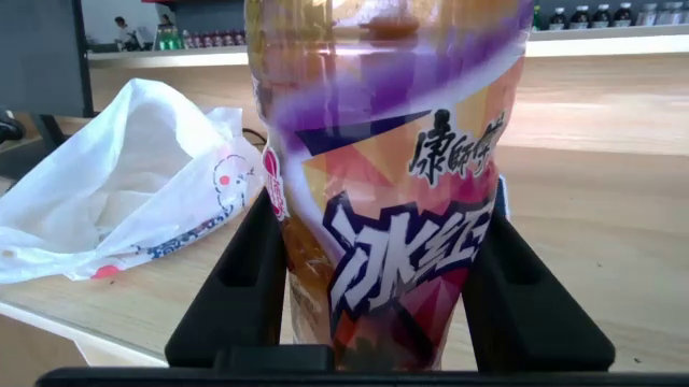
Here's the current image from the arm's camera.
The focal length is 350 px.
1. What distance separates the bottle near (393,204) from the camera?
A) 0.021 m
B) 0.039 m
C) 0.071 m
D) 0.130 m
C) 0.071 m
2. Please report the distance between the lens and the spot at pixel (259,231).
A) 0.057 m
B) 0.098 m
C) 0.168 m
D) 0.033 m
B) 0.098 m
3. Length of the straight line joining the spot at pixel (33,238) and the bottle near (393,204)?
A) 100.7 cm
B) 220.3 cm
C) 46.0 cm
C) 46.0 cm
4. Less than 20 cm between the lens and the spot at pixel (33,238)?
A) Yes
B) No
B) No
